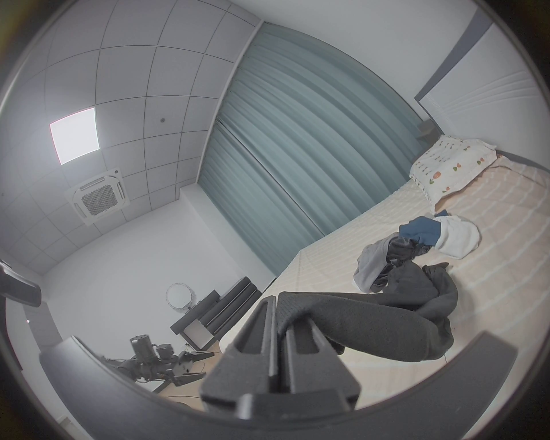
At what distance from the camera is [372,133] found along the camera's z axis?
45.76 inches

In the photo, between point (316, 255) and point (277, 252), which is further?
point (277, 252)

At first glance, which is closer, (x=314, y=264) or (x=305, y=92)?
(x=314, y=264)

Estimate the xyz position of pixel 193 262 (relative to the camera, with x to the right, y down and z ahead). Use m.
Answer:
(-1.644, 0.850, 2.734)

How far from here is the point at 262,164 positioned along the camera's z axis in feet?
6.688

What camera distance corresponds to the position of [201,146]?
96.31 inches

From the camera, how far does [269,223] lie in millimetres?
2469

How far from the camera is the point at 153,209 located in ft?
9.012

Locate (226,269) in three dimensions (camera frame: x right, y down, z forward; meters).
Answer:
(-1.022, 1.051, 3.017)

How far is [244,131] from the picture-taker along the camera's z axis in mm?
1957

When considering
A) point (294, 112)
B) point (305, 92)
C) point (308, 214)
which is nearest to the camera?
point (305, 92)

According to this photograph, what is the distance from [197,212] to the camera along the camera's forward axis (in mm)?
2932

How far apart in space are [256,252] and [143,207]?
8.509 ft

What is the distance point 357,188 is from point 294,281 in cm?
117.9

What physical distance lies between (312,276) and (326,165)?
120.5 centimetres

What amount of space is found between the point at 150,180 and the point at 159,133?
36.45 inches

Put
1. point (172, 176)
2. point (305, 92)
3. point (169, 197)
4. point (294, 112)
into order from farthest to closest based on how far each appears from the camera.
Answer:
point (169, 197)
point (172, 176)
point (294, 112)
point (305, 92)

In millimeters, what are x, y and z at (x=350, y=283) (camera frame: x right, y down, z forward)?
(358, 296, 619)

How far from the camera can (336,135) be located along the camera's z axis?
1.366 meters

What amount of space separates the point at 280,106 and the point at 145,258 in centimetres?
339.0

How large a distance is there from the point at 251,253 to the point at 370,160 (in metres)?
2.685

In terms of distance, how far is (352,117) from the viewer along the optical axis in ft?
3.920
